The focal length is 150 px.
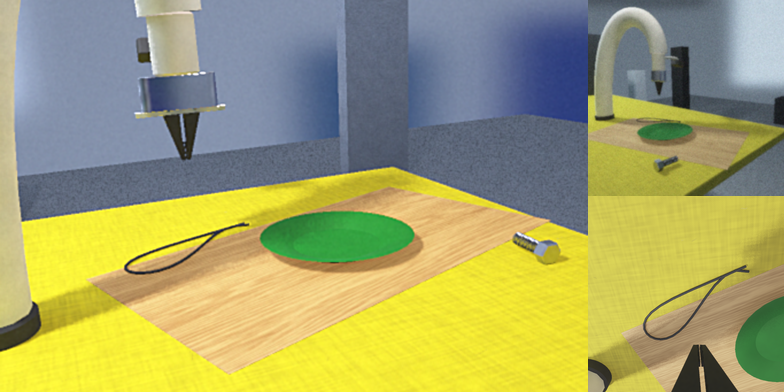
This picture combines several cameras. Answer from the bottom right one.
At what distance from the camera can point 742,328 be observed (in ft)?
0.870

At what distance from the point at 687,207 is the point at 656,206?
43 mm

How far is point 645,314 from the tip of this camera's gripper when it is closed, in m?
0.149

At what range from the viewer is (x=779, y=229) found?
0.222 metres

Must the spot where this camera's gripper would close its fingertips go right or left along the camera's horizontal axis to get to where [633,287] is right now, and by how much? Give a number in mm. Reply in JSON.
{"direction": "left", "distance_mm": 101}

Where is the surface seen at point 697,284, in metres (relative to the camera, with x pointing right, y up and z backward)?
(0.018, 0.016, -0.254)

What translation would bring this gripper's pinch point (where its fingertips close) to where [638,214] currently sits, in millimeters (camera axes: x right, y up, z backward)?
(-80, 164, -59)

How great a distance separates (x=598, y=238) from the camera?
227 millimetres

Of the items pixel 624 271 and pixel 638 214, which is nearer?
pixel 638 214

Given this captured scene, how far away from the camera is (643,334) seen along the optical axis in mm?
292

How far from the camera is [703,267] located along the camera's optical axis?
0.243 m

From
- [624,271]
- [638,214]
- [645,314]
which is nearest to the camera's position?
[638,214]

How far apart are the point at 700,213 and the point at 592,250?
0.557 feet

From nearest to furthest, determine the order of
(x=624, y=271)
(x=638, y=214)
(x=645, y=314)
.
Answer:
(x=638, y=214) < (x=624, y=271) < (x=645, y=314)

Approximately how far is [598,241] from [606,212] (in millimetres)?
44

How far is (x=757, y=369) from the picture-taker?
0.307m

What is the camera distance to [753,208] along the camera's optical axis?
212 mm

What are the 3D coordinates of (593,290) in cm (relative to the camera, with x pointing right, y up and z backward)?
(-15.5, 0.6, -25.8)

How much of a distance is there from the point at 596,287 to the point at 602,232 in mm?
89

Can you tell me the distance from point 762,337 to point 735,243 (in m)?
0.181

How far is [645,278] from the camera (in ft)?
0.822

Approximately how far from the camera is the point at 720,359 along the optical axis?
12.38 inches

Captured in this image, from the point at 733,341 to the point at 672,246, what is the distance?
208mm

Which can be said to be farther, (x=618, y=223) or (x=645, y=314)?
(x=645, y=314)

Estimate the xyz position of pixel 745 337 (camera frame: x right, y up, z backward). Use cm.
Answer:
(10.8, -7.9, -27.8)
